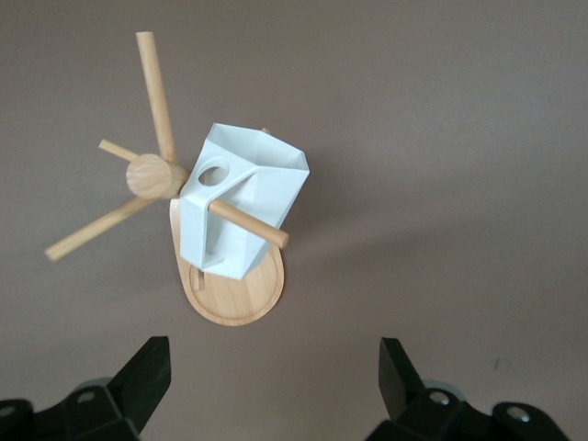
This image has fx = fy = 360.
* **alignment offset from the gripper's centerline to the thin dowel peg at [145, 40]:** Left: 3.3 in / up: 6.7 in
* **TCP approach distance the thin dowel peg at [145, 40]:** 2.7 in
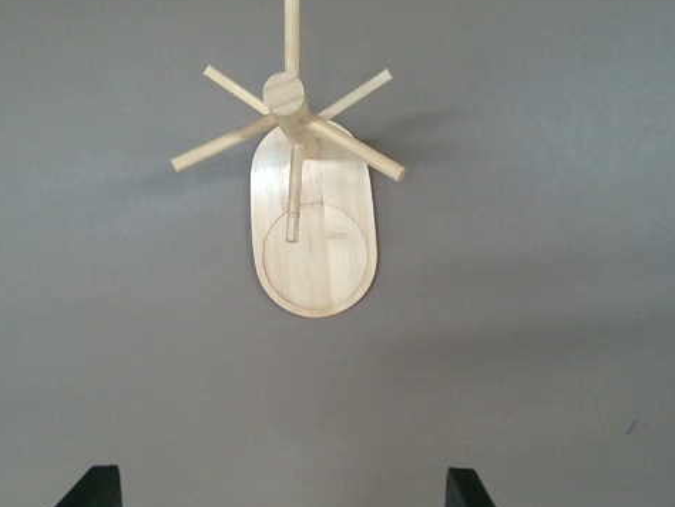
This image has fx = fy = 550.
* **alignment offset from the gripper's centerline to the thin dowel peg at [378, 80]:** Right: 2.3 in / up: 8.1 in
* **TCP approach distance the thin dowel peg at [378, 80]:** 11.5 in
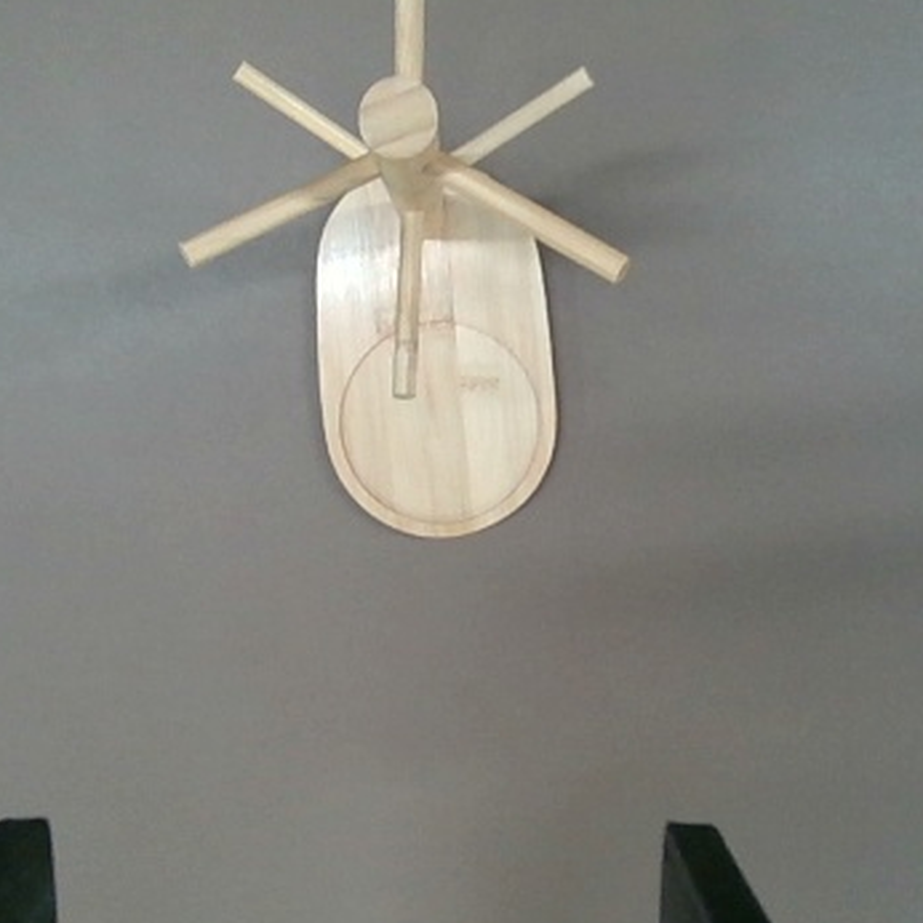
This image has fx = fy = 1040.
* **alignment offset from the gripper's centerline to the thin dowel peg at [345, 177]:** Left: 0.7 in / up: 6.2 in
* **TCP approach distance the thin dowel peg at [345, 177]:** 8.6 in
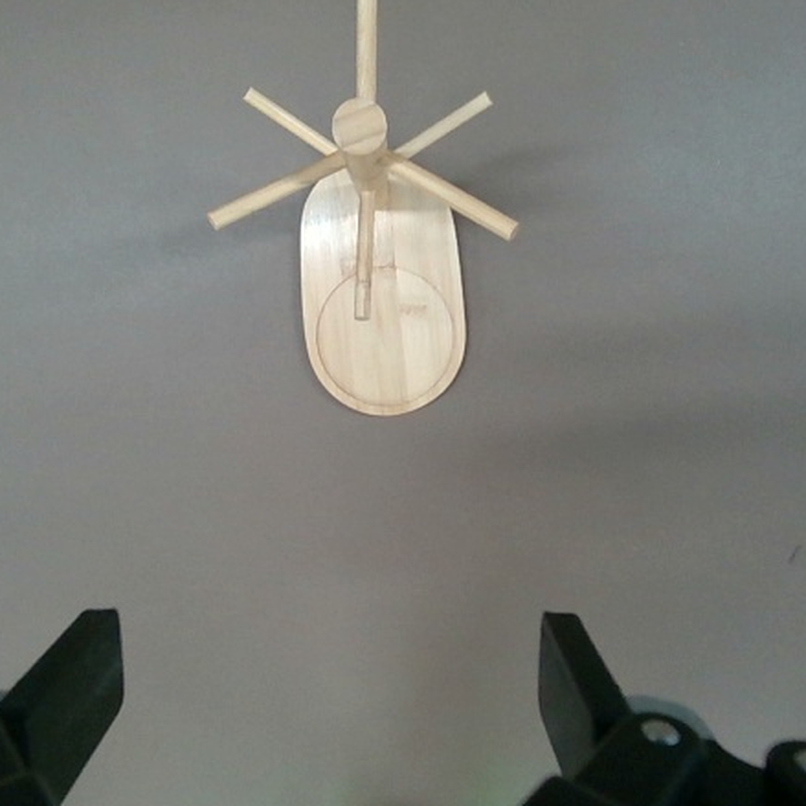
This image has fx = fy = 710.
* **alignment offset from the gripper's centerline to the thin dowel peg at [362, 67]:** Right: 0.2 in / up: 8.0 in
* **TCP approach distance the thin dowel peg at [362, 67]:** 8.1 in
